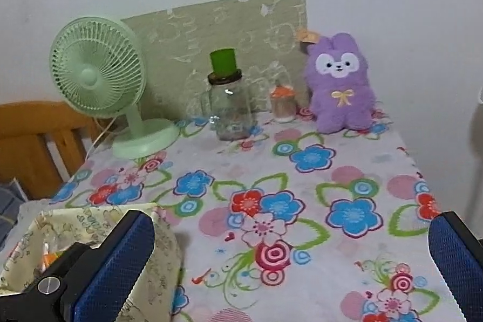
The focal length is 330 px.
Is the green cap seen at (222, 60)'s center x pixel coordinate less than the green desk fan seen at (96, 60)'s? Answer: no
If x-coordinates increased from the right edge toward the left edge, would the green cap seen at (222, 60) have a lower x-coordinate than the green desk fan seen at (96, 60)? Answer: yes
